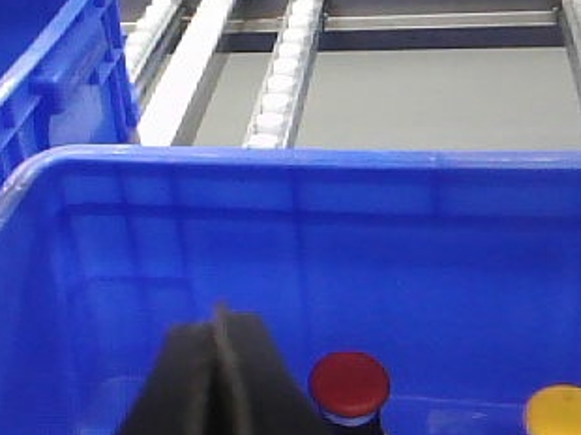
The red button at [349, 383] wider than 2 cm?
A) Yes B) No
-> A
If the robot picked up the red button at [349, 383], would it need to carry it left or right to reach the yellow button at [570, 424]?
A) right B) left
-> A
